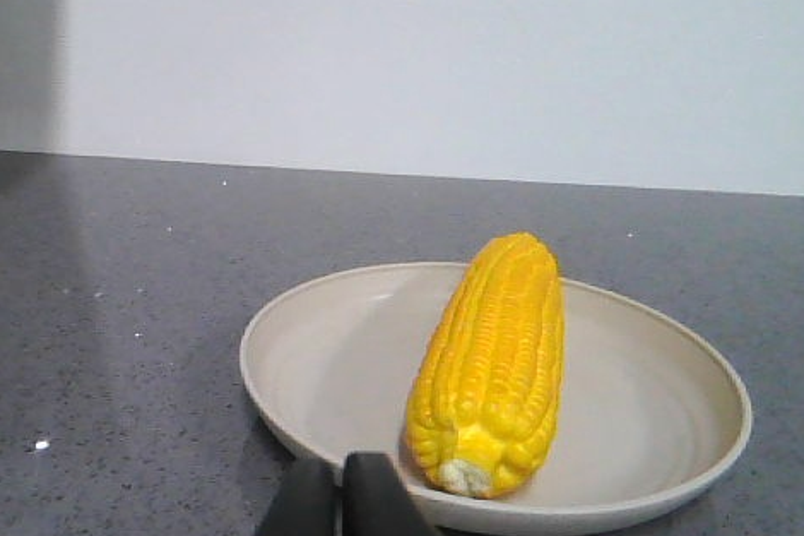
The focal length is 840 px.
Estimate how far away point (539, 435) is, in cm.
29.5
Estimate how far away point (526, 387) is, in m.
0.30
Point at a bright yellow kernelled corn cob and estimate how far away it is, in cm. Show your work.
Location: (483, 396)
Opposite edges: (431, 339), (558, 389)
Apparent size = √((558 - 431)² + (389 - 339)²) = 136 px
Real size ≈ 5.3 cm
Distance from the camera = focal length × real size / apparent size = 840 × 5.3 / 136 = 32.7 cm
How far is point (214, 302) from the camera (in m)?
0.45
